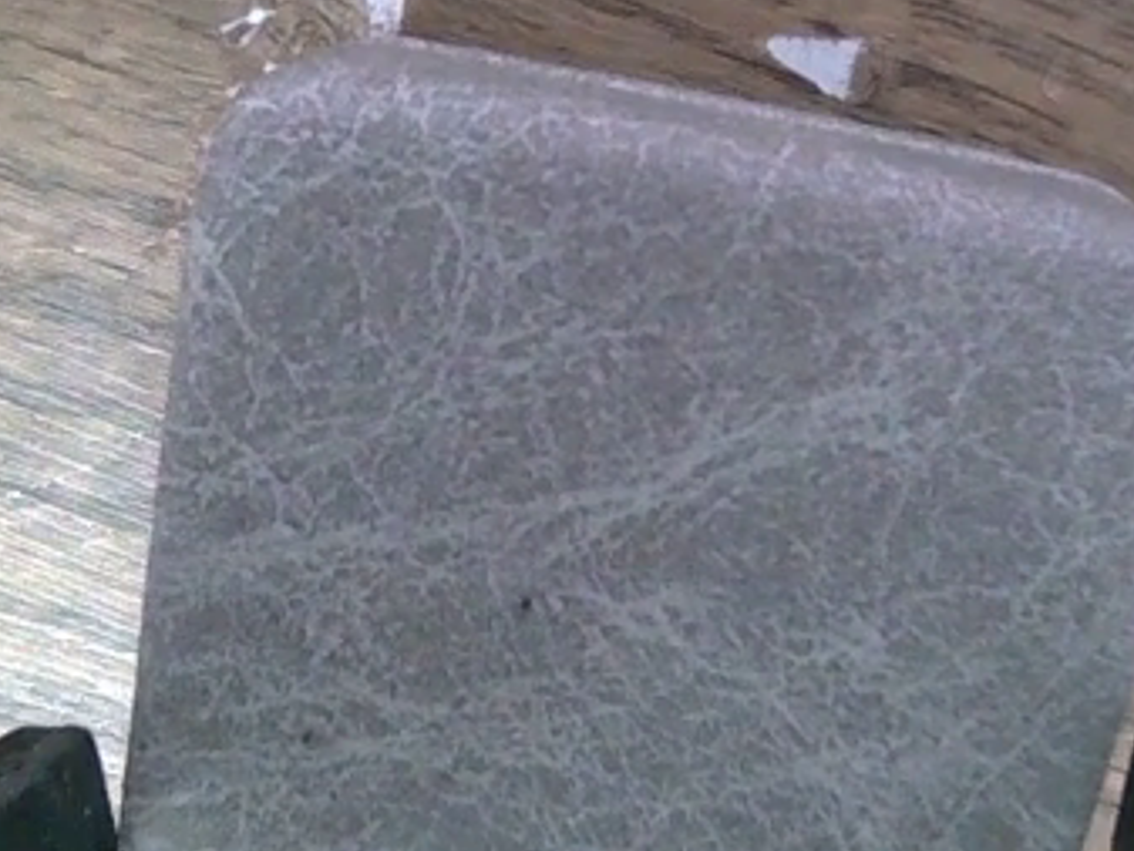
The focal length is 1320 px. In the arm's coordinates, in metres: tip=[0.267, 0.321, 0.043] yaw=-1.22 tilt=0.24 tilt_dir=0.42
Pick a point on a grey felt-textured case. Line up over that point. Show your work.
Grey felt-textured case: at (678, 479)
Going straight down, the gripper lands at: (614, 803)
Error right in the picture: about 0.004 m
Error up in the picture: about 0.027 m
Picture right, in the arm's axes = (cos(yaw), sin(yaw)) = (cos(-1.22), sin(-1.22)) = (0.344, -0.939)
Picture up, in the arm's axes = (-sin(yaw), cos(yaw)) = (0.939, 0.344)
Move = error right * picture right + error up * picture up = 0.004 * (0.344, -0.939) + 0.027 * (0.939, 0.344) = (0.027, 0.006) m
New position = tip + move = (0.267, 0.321) + (0.027, 0.006) = (0.294, 0.327) m
Length of the move = sqrt(0.027^2 + 0.006^2) = 0.028 m
Lined up before the move (within 0.02 m)? 0.028 >= 0.02, so no
